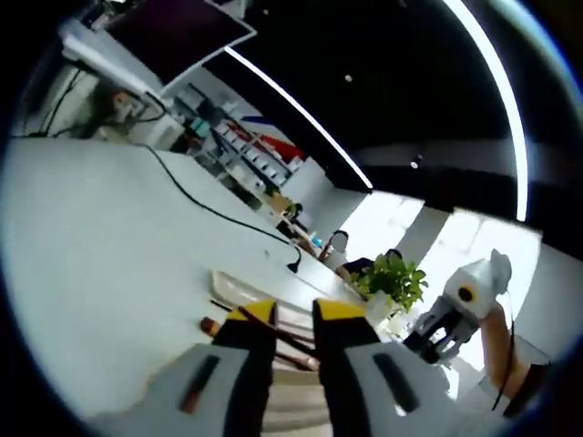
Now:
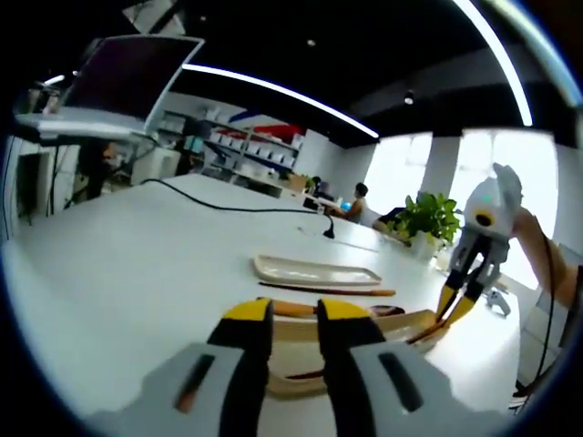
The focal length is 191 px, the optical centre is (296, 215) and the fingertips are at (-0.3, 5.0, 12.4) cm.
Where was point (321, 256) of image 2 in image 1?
[278, 288]
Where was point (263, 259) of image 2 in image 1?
[221, 276]
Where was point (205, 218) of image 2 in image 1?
[182, 211]
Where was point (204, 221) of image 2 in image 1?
[180, 213]
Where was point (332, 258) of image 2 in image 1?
[288, 293]
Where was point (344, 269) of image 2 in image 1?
[297, 308]
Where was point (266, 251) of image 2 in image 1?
[227, 268]
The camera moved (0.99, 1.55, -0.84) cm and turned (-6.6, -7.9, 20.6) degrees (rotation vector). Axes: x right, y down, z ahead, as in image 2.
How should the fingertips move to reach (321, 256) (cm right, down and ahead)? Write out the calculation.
Match in image 1: (278, 288)
Lens distortion: small
Corrected for the turn = (278, 288) rotated by (6.6, 7.9, -20.6) degrees = (326, 261)
Shift in x = 326 − 321 = 5 px, too small to triangulate
Depth ≈ 35.9 cm
Right of the camera = (x − centre x) × depth ÷ focal length = (321 − 296) × 35.9 ÷ 191 = 4.7 cm
Down from the camera = (y − centre y) × depth ÷ focal length = (256 − 215) × 35.9 ÷ 191 = 7.7 cm
From the fingertips = (right, down, depth) − fingertips = (4.7, 7.7, 35.9) − (-0.3, 5.0, 12.4) = (5.0, 2.7, 23.5) cm
Is that point where the fingertips would close? no
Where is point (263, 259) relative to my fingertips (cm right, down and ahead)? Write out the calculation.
Match in image 1: (221, 276)
Lens distortion: too large to triangulate
Depth ≈ 25.2 cm
Right of the camera ≈ -4.5 cm
Down from the camera ≈ 6.0 cm
From the fingertips = (right, down, depth) − fingertips = (-4.5, 6.0, 25.2) − (-0.3, 5.0, 12.4) = (-4.2, 1.0, 12.8) cm
Is that point where the fingertips would close? no
